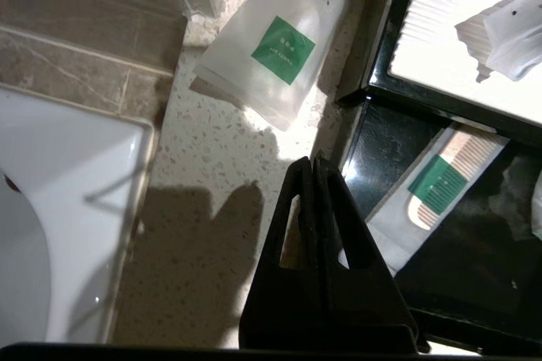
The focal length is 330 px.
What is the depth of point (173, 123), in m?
0.205
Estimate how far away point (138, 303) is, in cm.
21.6
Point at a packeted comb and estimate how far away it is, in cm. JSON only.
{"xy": [440, 186], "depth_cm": 20.5}
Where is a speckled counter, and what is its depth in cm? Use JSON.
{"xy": [204, 150], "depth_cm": 20.9}
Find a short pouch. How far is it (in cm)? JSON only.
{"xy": [277, 60], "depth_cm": 18.6}
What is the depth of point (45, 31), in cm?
43.2
